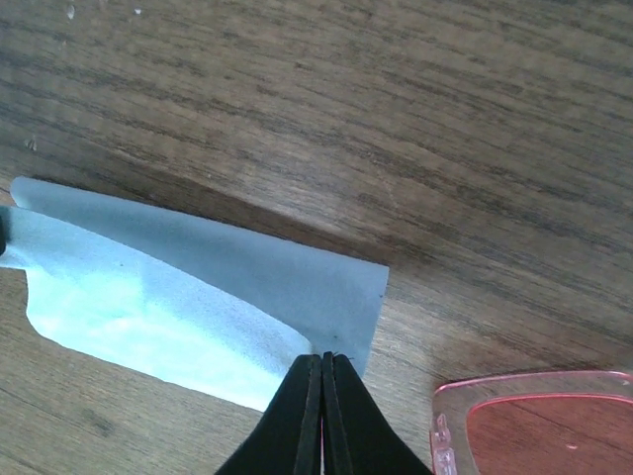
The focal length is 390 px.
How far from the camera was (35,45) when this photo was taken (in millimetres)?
126

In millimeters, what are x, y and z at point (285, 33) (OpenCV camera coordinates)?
(-8, -59, 110)

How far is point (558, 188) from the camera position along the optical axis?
0.353 feet

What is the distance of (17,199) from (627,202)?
198 millimetres

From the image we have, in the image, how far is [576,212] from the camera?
4.26 inches

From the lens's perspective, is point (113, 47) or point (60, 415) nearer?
point (113, 47)

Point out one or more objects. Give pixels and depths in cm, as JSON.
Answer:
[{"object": "sunglasses", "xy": [534, 422], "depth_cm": 12.9}, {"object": "cloth", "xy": [178, 297], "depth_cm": 12.0}]

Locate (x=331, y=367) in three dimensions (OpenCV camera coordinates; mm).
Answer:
(4, 28, 84)

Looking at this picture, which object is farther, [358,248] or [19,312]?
[19,312]

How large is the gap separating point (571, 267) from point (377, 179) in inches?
2.47

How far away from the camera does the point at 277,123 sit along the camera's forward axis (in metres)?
0.118

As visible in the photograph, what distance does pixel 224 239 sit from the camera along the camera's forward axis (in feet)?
0.427

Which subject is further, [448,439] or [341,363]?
[448,439]

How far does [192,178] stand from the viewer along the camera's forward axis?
0.129 meters

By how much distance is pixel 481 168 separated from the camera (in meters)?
0.110

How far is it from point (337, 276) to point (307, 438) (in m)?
0.067

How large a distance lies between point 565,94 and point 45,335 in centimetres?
20.5

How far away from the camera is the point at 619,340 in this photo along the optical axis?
116 mm
